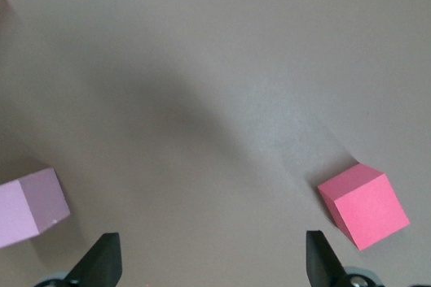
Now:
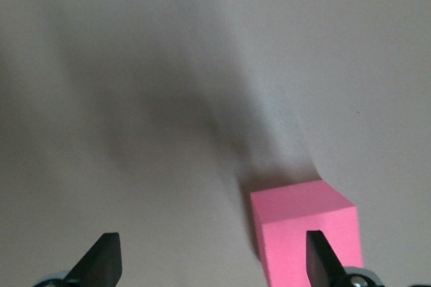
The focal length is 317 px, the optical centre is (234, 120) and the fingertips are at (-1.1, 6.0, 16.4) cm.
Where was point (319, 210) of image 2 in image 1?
[364, 182]
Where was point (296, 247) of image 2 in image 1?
[357, 208]
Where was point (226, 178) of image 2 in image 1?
[299, 182]
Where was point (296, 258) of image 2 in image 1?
[360, 214]
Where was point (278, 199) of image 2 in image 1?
[336, 184]
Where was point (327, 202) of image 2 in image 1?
[367, 176]
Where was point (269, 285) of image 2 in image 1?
[349, 236]
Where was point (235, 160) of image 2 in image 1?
[300, 169]
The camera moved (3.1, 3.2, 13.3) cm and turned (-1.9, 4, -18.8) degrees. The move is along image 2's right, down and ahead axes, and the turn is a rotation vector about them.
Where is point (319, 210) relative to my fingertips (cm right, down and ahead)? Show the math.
Match in image 1: (364, 182)
Lens distortion: small
Without the rotation = (364, 182) rotated by (1.9, -4, 18.8) degrees = (314, 204)
Disparity in y = 204 − 210 = -6 px, too small to triangulate
Depth by eye ≈ 18.9 cm
Right of the camera = (x − centre x) × depth ÷ focal length = (319 − 234) × 18.9 ÷ 317 = 5.1 cm
Down from the camera = (y − centre y) × depth ÷ focal length = (210 − 120) × 18.9 ÷ 317 = 5.4 cm
Offset = (right, down, depth) − fingertips = (5.1, 5.4, 18.9) − (-1.1, 6.0, 16.4) = (6.2, -0.6, 2.5) cm
If I closed now, would that point be between the fingertips? no
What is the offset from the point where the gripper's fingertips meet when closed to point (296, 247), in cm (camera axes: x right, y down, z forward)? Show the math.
Match in image 1: (357, 208)
Lens distortion: small
Without the rotation = (357, 208) rotated by (1.9, -4, 18.8) degrees = (300, 225)
Disparity in y = 225 − 247 = -22 px
Pixels from centre = 225 − 120 = 105 px
Depth = (focal length × move down − pixels from centre × move ahead) ÷ disparity = (317 × 3.2 − 105 × 13.3) ÷ (-22) = (1014.4 − 1396.5) ÷ (-22) = -382.1 ÷ (-22) = 17.4 cm
Right of the camera = (x − centre x) × depth ÷ focal length = (296 − 234) × 17.4 ÷ 317 = 3.4 cm
Down from the camera = (y − centre y) × depth ÷ focal length = (247 − 120) × 17.4 ÷ 317 = 7.0 cm
Offset = (right, down, depth) − fingertips = (3.4, 7.0, 17.4) − (-1.1, 6.0, 16.4) = (4.5, 1.0, 1.0) cm
If I closed now, would that point be between the fingertips? maybe
